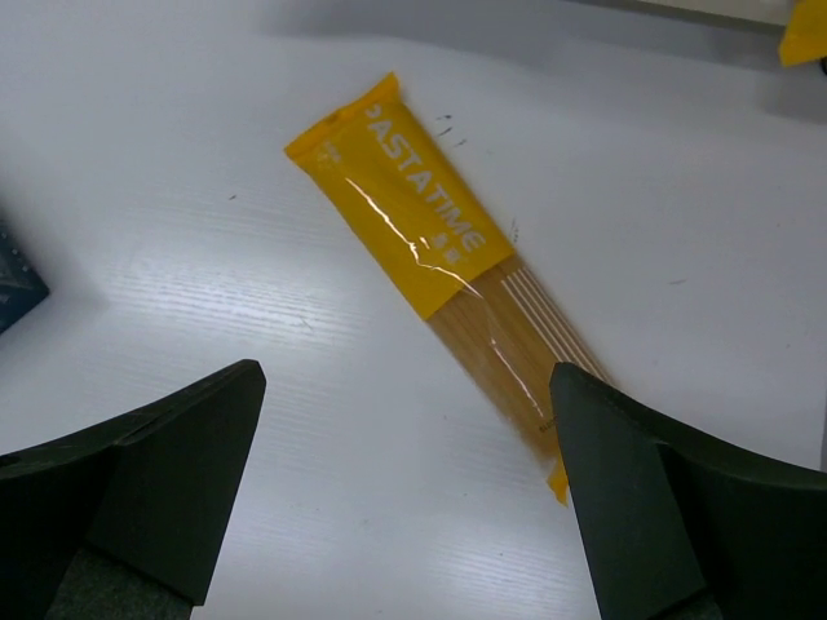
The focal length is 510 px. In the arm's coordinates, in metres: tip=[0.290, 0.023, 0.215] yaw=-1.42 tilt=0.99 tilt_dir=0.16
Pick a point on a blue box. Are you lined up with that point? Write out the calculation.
Blue box: at (14, 277)
Going straight down, the gripper lands at: (424, 368)
Error right in the image ≈ -0.272 m
Error up in the image ≈ 0.059 m
Image right, in the arm's axes = (cos(yaw), sin(yaw)) = (cos(-1.42), sin(-1.42)) = (0.150, -0.989)
Image up, in the arm's axes = (-sin(yaw), cos(yaw)) = (0.989, 0.150)
Move = error right × image right + error up × image up = -0.272 × (0.150, -0.989) + 0.059 × (0.989, 0.150) = (0.018, 0.278) m
New position = tip + move = (0.290, 0.023) + (0.018, 0.278) = (0.308, 0.301) m
Length of the move = √(0.018² + 0.278²) = 0.279 m
Lined up (within 0.02 m)? 0.279 ≥ 0.02, so no
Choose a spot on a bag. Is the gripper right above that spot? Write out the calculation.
Bag: at (439, 271)
Going straight down, the gripper lands at: (424, 368)
Error right in the image ≈ 0.011 m
Error up in the image ≈ 0.061 m
Image right, in the arm's axes = (cos(yaw), sin(yaw)) = (cos(-1.42), sin(-1.42)) = (0.150, -0.989)
Image up, in the arm's axes = (-sin(yaw), cos(yaw)) = (0.989, 0.150)
Move = error right × image right + error up × image up = 0.011 × (0.150, -0.989) + 0.061 × (0.989, 0.150) = (0.062, -0.002) m
New position = tip + move = (0.290, 0.023) + (0.062, -0.002) = (0.352, 0.021) m
Length of the move = √(0.062² + (-0.002)²) = 0.062 m
Lined up (within 0.02 m)? 0.062 ≥ 0.02, so no
